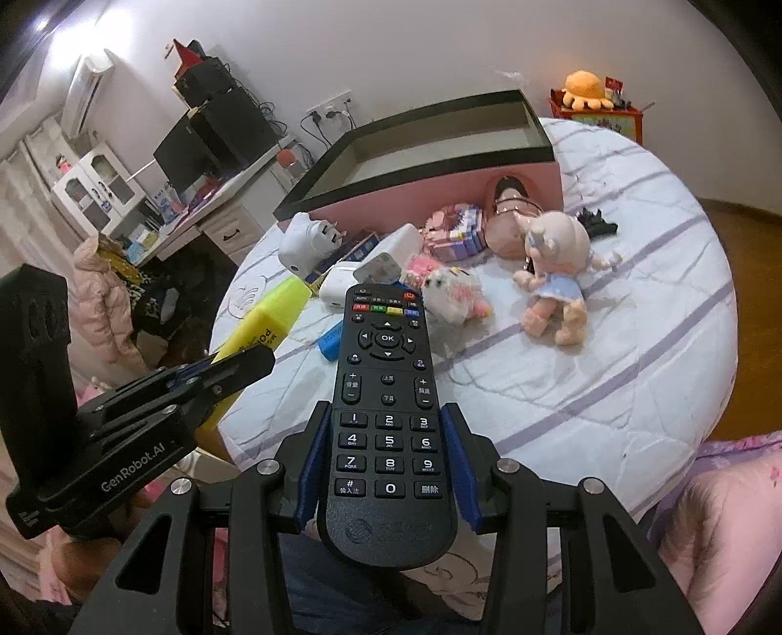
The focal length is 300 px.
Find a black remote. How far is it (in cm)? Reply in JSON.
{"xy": [386, 510], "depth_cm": 8.2}
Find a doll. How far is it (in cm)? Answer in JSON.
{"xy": [557, 241], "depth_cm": 13.4}
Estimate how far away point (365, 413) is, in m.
0.11
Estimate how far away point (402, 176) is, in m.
0.22
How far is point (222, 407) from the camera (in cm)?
14.1
